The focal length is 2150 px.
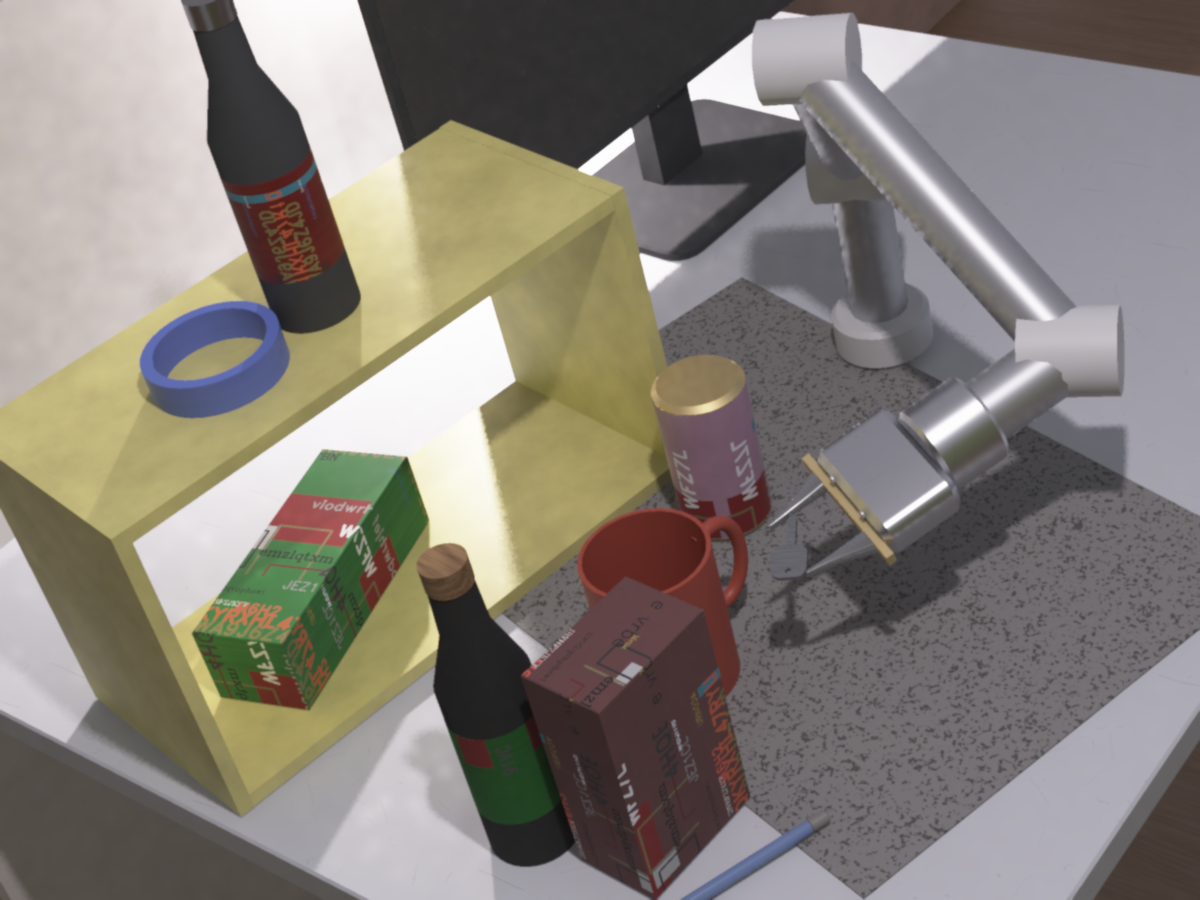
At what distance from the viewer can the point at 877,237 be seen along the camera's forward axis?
158.8 cm

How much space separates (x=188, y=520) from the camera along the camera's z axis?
168.9 centimetres

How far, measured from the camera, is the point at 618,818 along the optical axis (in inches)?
49.39

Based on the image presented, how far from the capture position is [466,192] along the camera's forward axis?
4.908ft

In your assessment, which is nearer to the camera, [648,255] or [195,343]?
[195,343]

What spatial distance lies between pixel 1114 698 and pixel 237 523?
27.39 inches

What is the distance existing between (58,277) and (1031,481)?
0.768 m

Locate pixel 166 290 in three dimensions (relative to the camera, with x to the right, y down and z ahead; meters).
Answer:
(-0.359, -0.132, 1.781)

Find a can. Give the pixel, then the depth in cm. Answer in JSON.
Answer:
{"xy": [712, 441], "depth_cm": 147.1}

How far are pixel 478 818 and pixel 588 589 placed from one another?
6.48 inches

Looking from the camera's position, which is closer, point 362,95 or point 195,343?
point 195,343

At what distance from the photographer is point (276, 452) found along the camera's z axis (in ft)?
5.690

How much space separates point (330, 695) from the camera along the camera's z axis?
58.10 inches

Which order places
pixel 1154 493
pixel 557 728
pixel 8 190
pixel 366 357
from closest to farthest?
1. pixel 557 728
2. pixel 366 357
3. pixel 1154 493
4. pixel 8 190

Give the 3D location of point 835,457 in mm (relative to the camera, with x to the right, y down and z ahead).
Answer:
(149, 5, 1361)

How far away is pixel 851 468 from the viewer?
135.3 cm

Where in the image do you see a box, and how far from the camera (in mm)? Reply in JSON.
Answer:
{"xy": [638, 735], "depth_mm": 1226}

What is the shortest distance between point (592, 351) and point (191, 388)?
36.1cm

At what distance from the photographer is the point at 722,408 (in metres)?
1.458
